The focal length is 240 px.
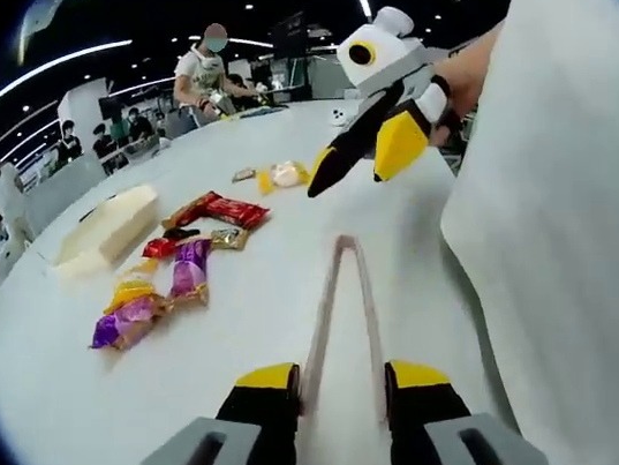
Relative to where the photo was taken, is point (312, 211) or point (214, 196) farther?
point (214, 196)

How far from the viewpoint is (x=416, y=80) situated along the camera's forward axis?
0.160 metres

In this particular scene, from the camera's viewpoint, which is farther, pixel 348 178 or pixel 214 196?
pixel 348 178

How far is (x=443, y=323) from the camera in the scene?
12.9 centimetres

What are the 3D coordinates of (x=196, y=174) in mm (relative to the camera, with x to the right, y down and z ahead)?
(-229, -118, 444)

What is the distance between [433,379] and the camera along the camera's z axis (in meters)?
0.075

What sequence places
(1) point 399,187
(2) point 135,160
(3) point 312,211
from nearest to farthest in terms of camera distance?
(3) point 312,211, (1) point 399,187, (2) point 135,160

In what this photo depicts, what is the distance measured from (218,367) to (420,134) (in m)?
0.188

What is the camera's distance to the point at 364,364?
0.117 m

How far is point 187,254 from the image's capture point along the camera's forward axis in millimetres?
191

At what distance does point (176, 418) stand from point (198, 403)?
0.062 ft

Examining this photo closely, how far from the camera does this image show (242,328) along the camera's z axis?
5.78 inches

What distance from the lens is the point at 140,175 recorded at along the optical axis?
0.579 m

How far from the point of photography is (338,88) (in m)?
4.671

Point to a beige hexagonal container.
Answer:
[106,229]

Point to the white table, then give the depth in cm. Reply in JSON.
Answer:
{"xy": [227, 323], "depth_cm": 15.1}

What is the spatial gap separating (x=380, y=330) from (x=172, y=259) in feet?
0.672

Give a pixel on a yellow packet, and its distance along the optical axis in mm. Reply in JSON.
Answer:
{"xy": [286, 175], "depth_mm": 316}

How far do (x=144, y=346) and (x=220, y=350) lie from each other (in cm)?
6.8

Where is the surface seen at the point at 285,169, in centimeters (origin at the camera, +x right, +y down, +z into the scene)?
(-3.4, -8.6, 32.1)
